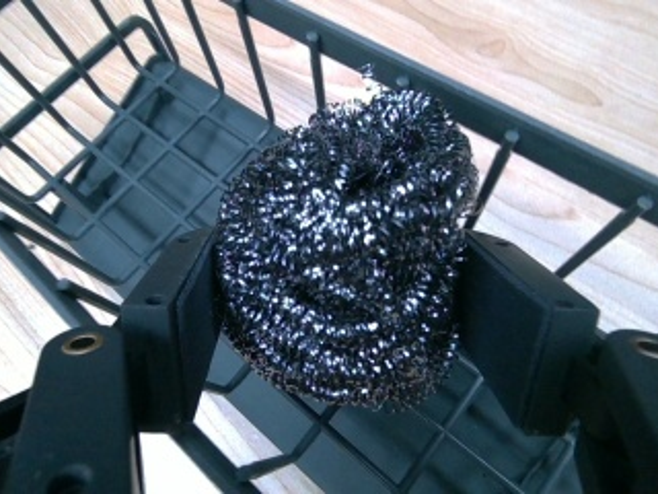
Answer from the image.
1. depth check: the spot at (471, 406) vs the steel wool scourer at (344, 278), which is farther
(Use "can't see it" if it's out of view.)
The spot at (471, 406).
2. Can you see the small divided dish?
No.
